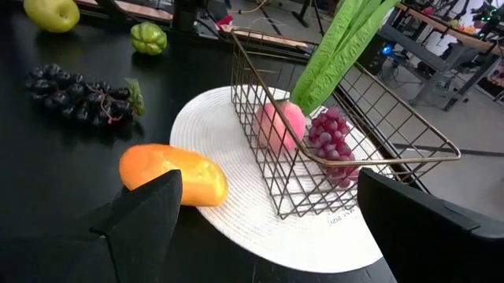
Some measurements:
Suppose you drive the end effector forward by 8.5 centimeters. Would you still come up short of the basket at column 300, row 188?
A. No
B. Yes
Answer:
B
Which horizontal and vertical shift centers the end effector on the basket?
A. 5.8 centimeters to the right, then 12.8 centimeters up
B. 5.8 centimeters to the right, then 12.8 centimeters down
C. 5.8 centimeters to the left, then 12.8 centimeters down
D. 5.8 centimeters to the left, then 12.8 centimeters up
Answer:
B
